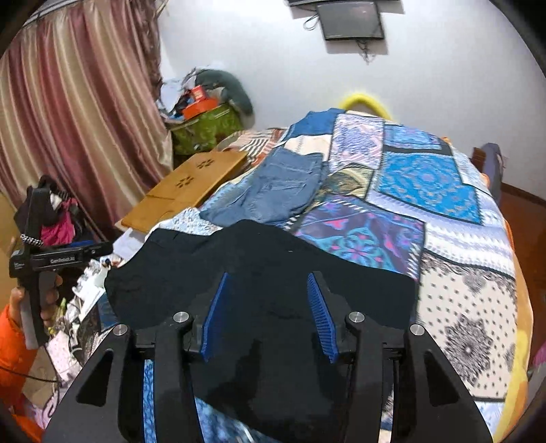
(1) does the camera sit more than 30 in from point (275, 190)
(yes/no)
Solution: No
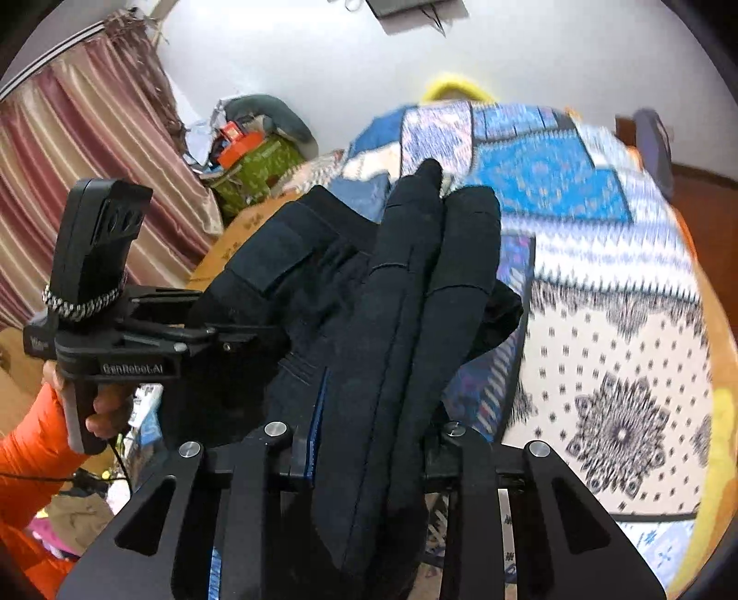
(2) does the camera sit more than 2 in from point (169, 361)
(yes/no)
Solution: Yes
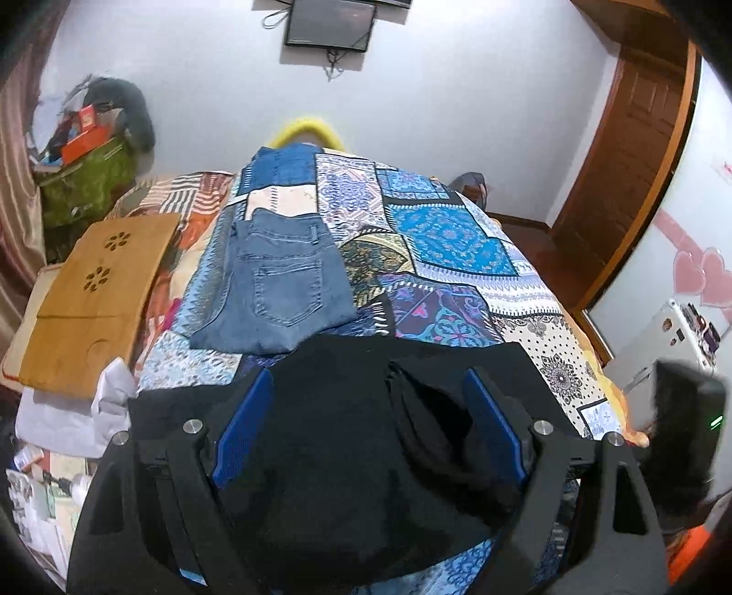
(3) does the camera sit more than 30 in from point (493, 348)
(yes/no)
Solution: No
